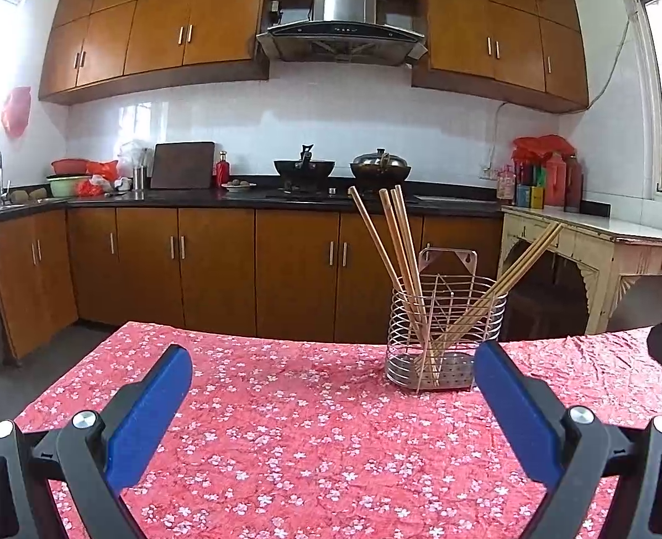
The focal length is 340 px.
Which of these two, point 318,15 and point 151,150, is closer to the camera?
point 318,15

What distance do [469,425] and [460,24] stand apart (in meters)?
1.838

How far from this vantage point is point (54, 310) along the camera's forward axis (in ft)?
4.412

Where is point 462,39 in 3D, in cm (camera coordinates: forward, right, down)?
(136.9, 67.9, -117.0)

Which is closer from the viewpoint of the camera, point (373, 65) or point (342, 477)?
point (342, 477)

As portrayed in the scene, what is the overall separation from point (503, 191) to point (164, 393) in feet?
6.951

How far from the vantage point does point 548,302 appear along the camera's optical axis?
113.5 centimetres

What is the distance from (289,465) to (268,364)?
0.178m

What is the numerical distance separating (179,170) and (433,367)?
1.886 m

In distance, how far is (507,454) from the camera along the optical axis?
0.271 metres

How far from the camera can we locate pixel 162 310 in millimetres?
1542

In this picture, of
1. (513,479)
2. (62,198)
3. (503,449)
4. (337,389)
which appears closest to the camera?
(513,479)

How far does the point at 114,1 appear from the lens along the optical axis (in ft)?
4.096

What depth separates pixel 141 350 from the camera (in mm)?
417

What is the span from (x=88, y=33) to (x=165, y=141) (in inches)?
37.41

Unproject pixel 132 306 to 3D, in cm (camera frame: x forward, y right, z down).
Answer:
(153.9, -102.0, 20.3)

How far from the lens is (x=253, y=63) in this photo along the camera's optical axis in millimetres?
1472

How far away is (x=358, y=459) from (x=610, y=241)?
0.870 meters

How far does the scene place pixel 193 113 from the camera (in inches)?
71.07

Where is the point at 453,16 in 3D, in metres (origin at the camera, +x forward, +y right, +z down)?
(1.332, 0.642, -1.305)

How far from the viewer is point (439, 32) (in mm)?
1364

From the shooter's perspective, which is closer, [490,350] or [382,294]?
[490,350]

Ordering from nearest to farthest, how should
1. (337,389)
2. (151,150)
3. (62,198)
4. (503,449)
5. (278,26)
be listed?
(503,449)
(337,389)
(278,26)
(62,198)
(151,150)
